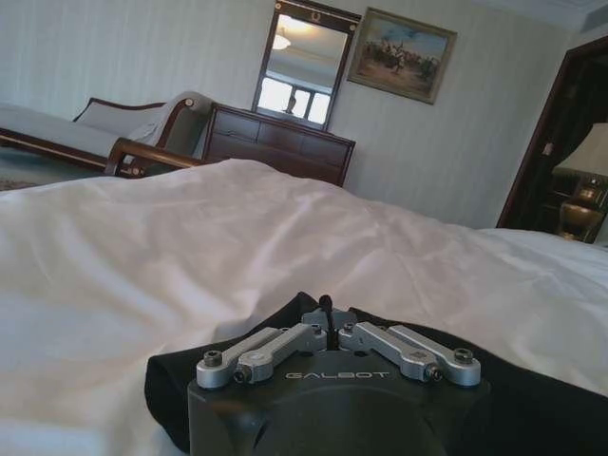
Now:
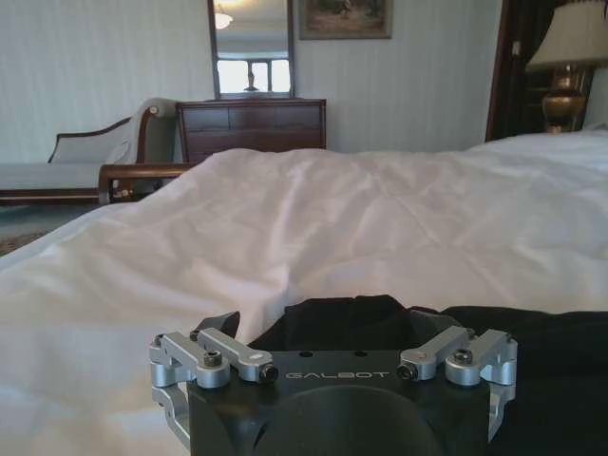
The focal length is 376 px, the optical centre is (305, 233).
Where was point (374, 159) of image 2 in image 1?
[386, 210]
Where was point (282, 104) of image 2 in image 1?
[313, 134]
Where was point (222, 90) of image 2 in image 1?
[260, 105]
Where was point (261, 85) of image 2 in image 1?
[298, 111]
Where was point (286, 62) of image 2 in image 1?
[328, 97]
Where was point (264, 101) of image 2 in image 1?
[297, 126]
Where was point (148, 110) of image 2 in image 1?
[184, 101]
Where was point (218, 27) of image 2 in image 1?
[275, 47]
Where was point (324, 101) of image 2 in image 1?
[353, 143]
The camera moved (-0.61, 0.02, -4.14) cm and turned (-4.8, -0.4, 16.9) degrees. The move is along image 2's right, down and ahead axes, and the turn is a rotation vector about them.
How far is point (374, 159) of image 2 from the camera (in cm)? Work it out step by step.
Same point in image 1: (386, 210)
Lens distortion: small
With the camera's turn undone = (386, 210) rotated by (4.8, 0.4, -16.9) degrees = (375, 155)
Parallax in y = 155 − 159 = -4 px, too small to triangulate
Depth by eye ≈ 129.6 cm
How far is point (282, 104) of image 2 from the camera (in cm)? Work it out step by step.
Same point in image 1: (313, 134)
Lens distortion: small
With the camera's turn undone = (313, 134) rotated by (4.8, 0.4, -16.9) degrees = (281, 102)
Parallax in y = 102 − 104 = -2 px, too small to triangulate
Depth by eye ≈ 291.2 cm
